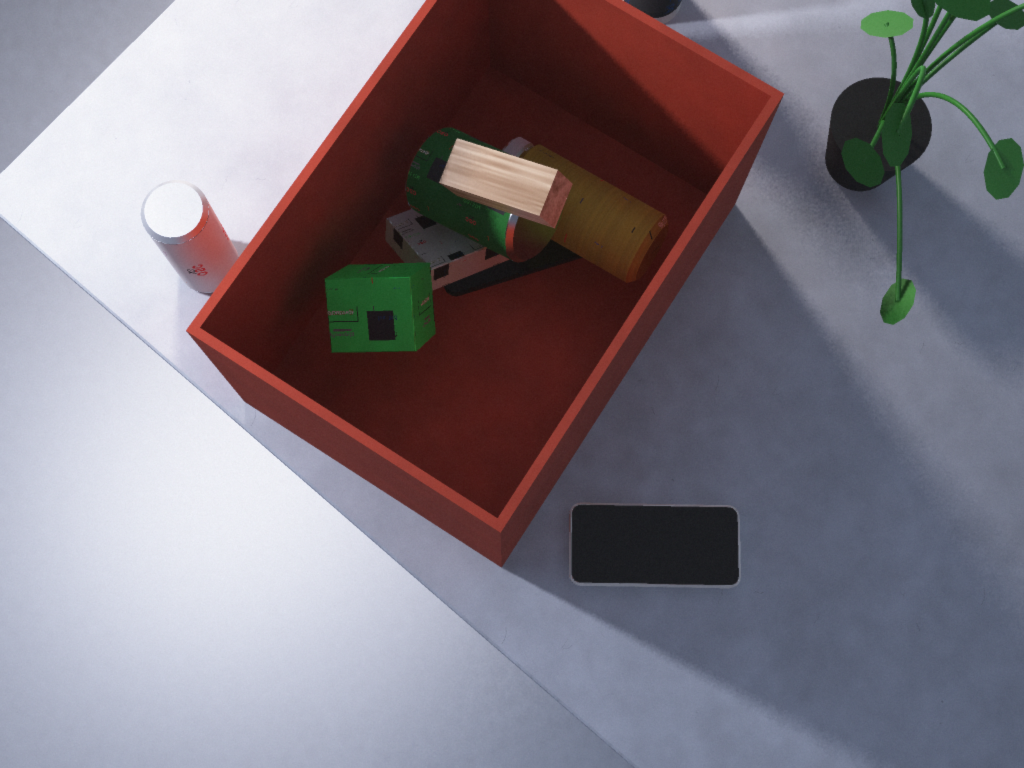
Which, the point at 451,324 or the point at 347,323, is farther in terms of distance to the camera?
the point at 451,324

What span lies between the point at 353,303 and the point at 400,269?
49mm

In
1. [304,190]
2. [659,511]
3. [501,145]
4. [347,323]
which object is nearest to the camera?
[304,190]

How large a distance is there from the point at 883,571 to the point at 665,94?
0.429 m

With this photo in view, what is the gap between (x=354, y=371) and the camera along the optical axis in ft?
3.840

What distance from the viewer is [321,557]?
2.014 metres

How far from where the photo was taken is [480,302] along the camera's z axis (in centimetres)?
118.6

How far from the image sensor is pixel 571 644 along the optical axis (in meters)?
1.120

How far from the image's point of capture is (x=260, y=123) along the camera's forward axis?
122.7 cm

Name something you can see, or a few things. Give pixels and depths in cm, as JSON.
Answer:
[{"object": "jar", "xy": [601, 217], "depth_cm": 110.7}, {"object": "phone", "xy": [654, 545], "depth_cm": 113.1}]

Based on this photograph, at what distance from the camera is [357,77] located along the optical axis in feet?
4.063

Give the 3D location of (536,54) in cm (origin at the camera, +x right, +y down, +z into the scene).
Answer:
(2.1, -27.9, 116.2)

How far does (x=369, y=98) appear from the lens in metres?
1.002

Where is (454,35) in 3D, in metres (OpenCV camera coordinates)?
(-0.046, -0.278, 1.097)

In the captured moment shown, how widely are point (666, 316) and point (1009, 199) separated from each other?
1.064 feet

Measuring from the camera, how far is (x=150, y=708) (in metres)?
1.962

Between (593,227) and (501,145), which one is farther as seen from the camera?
(501,145)

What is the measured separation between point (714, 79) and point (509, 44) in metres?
0.225
